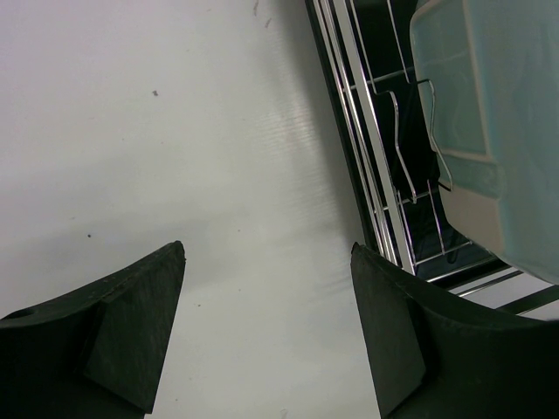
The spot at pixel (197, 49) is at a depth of 30.9 cm.
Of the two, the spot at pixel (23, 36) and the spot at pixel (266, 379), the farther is the spot at pixel (266, 379).
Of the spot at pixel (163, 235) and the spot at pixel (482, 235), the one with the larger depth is the spot at pixel (163, 235).
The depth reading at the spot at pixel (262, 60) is 31.8 cm.
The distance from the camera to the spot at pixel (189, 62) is 31.0 cm.
